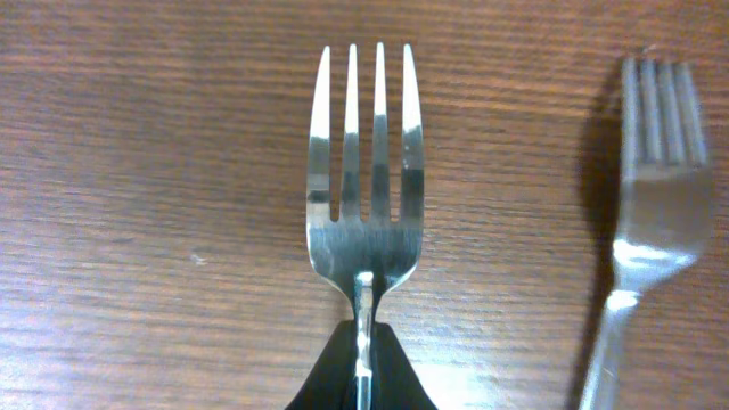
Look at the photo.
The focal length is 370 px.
(1) Find which of the spot at pixel (228, 248) and the fork located at (365, 245) lies farther from the camera. Tell me briefly.
Solution: The spot at pixel (228, 248) is deeper.
(2) Camera-to-spot at pixel (588, 388) range? Tell me briefly.
Solution: Its depth is about 13cm.
(3) Can you tell how far the spot at pixel (218, 147) is from the camera? Tell me briefly.
Solution: 11cm from the camera.
(4) Checking: how far is the spot at pixel (275, 262) from the fork located at (365, 245)? Tell me briefly.
Solution: Just about 4cm.
(5) Guess how far the spot at pixel (367, 96) is from the lens. Tell me briefly.
Solution: 11cm.
(6) How far is the spot at pixel (275, 262) from where the picture was taken? Tell me briefly.
Solution: 12cm or so.
(7) Quick sanity check: the spot at pixel (162, 367) more than 9cm out from the camera? Write 1 for yes and 0 for no.
Solution: 1
(8) How distant is the spot at pixel (367, 96) from the spot at pixel (162, 367)? Tell me briefly.
Solution: I get 11cm.
